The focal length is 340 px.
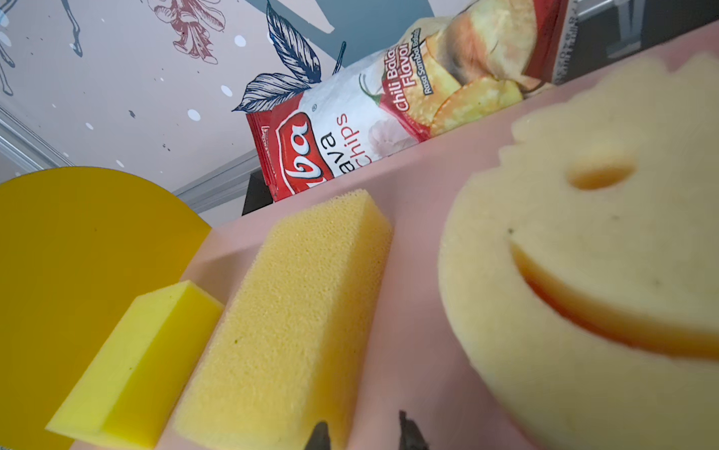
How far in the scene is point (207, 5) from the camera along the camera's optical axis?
0.339 metres

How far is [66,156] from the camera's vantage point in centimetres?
57.0

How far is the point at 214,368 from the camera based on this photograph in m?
0.143

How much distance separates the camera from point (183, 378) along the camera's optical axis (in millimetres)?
196

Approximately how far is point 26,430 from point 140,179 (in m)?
0.183

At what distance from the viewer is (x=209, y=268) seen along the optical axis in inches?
11.47

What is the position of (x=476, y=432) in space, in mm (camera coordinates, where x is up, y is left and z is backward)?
(-57, -34, -97)

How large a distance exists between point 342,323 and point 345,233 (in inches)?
1.61

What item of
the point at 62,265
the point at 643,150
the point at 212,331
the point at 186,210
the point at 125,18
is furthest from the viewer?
the point at 125,18

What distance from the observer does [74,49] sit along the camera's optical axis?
41.9 cm

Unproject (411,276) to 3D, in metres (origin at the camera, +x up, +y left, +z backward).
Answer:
(-0.022, -0.024, -0.153)

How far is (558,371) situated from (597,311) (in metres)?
0.015

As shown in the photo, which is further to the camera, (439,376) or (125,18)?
(125,18)

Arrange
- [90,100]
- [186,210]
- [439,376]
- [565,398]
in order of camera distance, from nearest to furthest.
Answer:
[565,398], [439,376], [186,210], [90,100]

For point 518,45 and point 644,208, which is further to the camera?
point 518,45

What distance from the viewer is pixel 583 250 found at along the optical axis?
0.074 meters

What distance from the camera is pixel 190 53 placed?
38.0 centimetres

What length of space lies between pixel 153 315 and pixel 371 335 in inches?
5.90

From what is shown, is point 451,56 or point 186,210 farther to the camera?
point 186,210

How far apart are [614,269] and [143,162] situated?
0.609 m

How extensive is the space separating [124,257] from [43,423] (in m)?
0.115

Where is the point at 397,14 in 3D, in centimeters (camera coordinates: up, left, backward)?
(16.5, -3.2, -29.4)

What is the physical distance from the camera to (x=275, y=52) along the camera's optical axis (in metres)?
0.352
